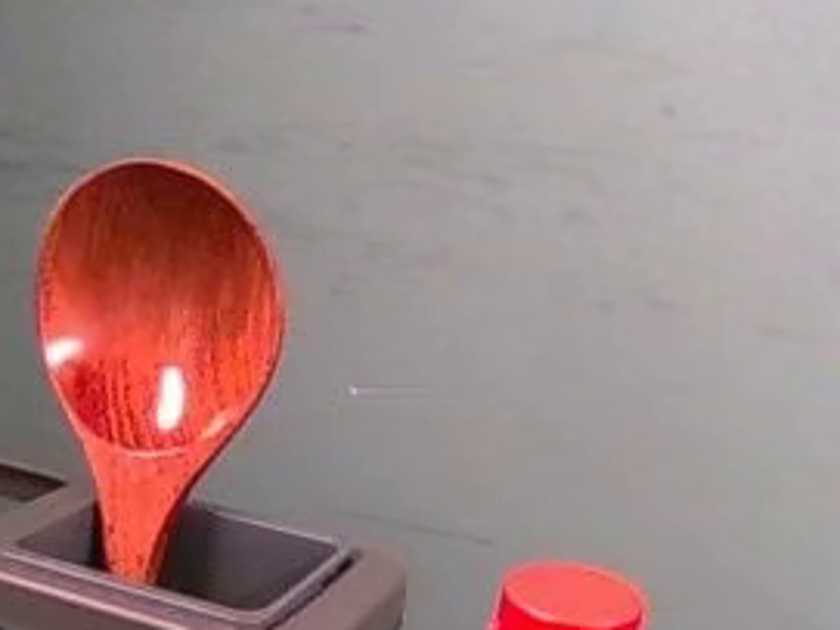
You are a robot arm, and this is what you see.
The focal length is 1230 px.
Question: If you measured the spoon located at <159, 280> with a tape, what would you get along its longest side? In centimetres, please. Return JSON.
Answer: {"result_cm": 9.2}

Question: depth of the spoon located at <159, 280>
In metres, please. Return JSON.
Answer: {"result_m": 0.282}

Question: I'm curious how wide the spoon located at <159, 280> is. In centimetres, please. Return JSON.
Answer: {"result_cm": 5.2}

